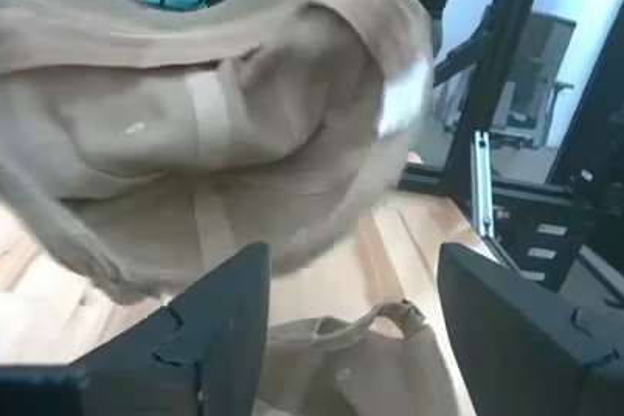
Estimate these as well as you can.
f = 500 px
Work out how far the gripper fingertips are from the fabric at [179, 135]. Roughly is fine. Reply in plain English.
4 in, roughly.
